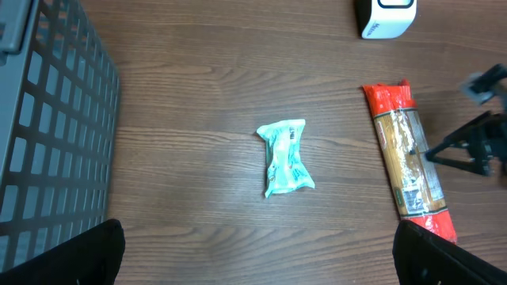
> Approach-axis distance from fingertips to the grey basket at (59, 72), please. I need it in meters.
Along the tool axis, the grey basket at (59, 72) sits beyond the tool tip by 0.177 m.
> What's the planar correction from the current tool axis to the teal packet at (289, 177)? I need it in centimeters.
The in-plane displacement from the gripper axis to the teal packet at (289, 177) amounts to 5.6 cm right and 16.5 cm down.
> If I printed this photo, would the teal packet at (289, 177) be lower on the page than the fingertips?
No.
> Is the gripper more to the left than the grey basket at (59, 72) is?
no
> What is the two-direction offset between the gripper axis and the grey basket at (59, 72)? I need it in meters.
Aligning the claw with the grey basket at (59, 72) in the end effector's frame takes 0.188 m left and 0.026 m up.
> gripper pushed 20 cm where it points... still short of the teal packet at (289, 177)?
yes
